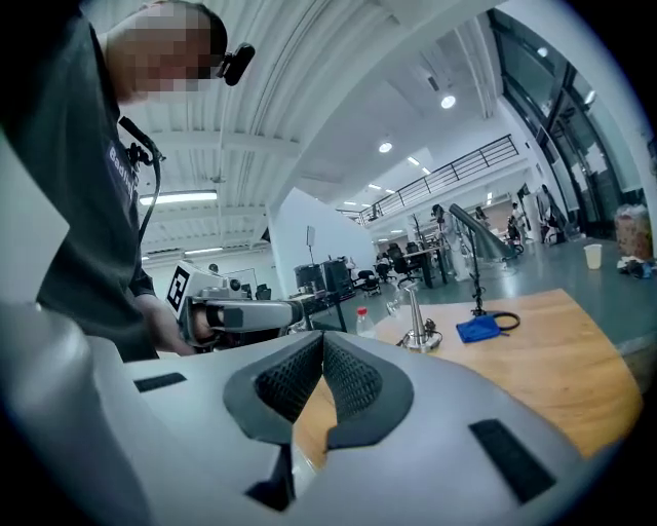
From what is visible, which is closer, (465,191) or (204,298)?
(204,298)

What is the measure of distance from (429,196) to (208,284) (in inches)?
251.67

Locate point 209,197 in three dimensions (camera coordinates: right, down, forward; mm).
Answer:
(-1806, -937, 1959)

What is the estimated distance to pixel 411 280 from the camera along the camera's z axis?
353.7cm

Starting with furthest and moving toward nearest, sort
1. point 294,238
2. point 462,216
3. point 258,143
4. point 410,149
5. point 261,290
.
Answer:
point 410,149, point 261,290, point 294,238, point 258,143, point 462,216

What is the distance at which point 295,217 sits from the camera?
3539 millimetres

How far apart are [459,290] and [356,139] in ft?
13.94

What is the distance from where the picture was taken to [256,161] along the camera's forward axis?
2.00m

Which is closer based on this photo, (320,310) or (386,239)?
(320,310)

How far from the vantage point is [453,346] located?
425 millimetres

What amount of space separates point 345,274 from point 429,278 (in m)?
1.99

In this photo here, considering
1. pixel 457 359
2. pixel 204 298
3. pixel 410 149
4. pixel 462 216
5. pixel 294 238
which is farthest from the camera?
pixel 410 149

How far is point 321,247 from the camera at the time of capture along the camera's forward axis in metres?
3.85

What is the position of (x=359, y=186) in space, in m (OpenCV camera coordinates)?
(1.094, -2.437, 4.893)

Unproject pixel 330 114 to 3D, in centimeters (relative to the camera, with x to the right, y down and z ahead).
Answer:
(2.8, -150.3, 126.9)

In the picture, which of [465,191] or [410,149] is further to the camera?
[410,149]

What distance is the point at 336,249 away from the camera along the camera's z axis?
4.13 meters

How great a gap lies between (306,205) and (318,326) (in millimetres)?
2867

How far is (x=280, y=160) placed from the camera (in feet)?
7.03

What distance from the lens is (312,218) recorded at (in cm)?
385.6

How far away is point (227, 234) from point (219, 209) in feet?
5.57

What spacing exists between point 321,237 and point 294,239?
0.79m

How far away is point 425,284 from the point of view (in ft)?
10.11
